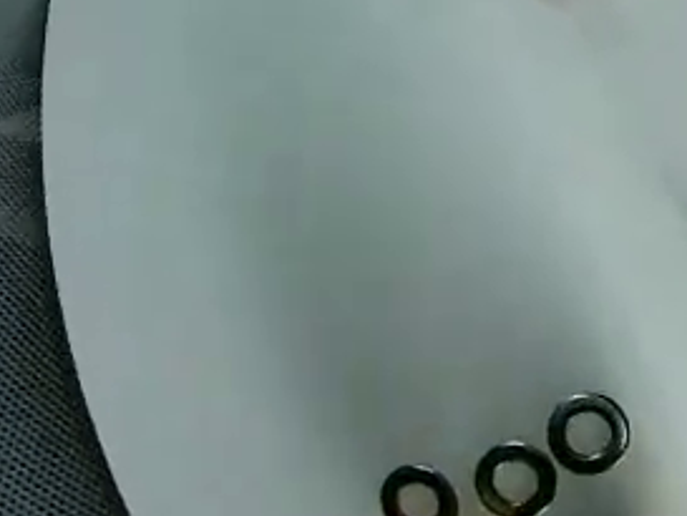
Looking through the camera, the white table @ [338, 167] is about 15 centimeters away.
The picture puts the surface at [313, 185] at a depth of 15 centimeters.
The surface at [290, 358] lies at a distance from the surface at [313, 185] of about 5 centimeters.
